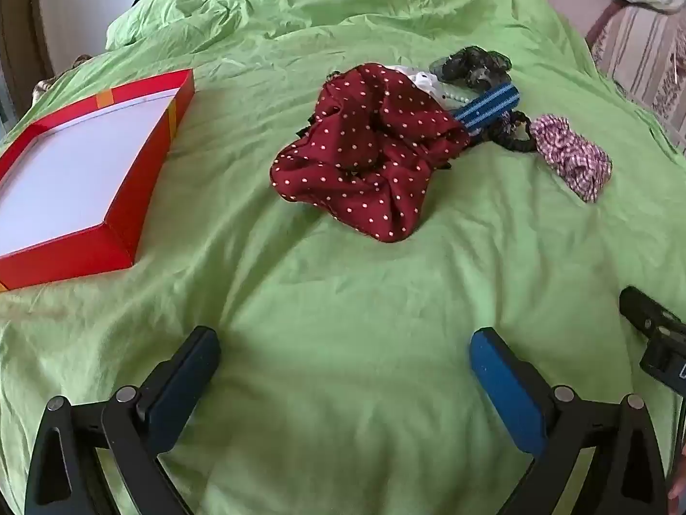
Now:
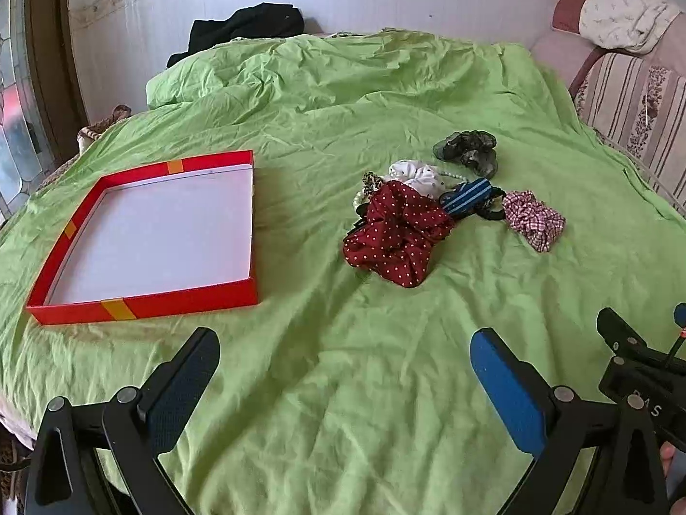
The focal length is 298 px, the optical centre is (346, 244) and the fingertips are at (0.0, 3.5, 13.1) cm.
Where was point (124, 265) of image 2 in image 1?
[19, 219]
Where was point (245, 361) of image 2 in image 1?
[83, 363]
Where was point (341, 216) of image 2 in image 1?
[289, 135]
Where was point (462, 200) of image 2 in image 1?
[477, 112]
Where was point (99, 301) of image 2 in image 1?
out of view
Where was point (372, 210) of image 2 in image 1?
[323, 99]
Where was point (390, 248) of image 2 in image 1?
[354, 167]
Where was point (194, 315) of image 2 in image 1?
[54, 284]
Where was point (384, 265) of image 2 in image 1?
[342, 199]
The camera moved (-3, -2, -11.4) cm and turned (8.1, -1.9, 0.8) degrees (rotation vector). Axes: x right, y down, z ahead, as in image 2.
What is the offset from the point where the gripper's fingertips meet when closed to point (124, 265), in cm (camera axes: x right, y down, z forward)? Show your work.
Match in image 1: (19, 219)
Lens distortion: too large to triangulate
Estimated depth ~ 25.2 cm
Right of the camera ~ -23.7 cm
Down from the camera ~ 2.2 cm
From the fingertips = (right, down, depth) - fingertips = (-23.7, 2.2, 25.2) - (0.0, 3.5, 13.1) = (-23.7, -1.3, 12.1) cm
Between the fingers? no
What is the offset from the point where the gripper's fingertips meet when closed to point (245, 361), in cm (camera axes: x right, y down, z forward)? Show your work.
Match in image 1: (83, 363)
Lens distortion: too large to triangulate
Estimated depth ~ 18.3 cm
Right of the camera ~ -6.9 cm
Down from the camera ~ 8.0 cm
From the fingertips = (right, down, depth) - fingertips = (-6.9, 8.0, 18.3) - (0.0, 3.5, 13.1) = (-6.9, 4.5, 5.2) cm
Between the fingers? no
